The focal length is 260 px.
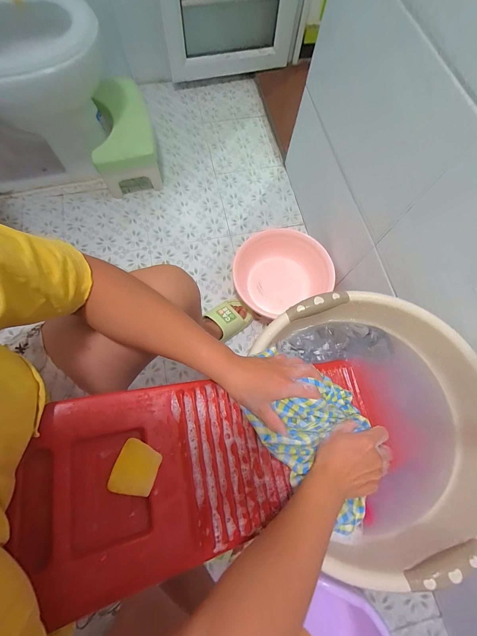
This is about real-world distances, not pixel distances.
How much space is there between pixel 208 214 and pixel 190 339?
816 millimetres

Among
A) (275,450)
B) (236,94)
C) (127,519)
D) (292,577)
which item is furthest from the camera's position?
(236,94)

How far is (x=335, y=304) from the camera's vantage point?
46.9 centimetres

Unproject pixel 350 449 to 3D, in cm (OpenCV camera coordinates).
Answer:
(15.2, 17.8, 35.8)

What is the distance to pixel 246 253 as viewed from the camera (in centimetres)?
90.8

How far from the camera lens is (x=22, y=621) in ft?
0.627

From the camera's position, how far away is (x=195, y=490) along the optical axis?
0.310 meters

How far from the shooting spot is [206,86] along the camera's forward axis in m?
1.268

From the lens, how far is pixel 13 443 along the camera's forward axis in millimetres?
232

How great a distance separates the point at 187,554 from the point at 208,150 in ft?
4.369

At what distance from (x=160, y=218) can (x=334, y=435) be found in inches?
39.21

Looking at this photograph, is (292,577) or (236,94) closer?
(292,577)

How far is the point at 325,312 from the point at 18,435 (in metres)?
0.447

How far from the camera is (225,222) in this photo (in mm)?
1028

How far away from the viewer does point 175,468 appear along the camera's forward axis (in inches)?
12.24

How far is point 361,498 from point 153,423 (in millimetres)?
303

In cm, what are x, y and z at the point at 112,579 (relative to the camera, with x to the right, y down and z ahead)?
(-12.2, 25.5, 25.7)

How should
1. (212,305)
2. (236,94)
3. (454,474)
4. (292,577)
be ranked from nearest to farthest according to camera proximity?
(292,577) → (454,474) → (212,305) → (236,94)

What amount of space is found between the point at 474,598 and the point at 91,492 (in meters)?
1.003

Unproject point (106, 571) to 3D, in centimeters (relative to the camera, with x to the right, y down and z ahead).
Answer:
(-12.9, 24.7, 25.7)

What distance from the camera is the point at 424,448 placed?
46.3 cm

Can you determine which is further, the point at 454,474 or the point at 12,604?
the point at 454,474

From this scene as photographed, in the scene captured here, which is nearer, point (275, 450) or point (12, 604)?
point (12, 604)
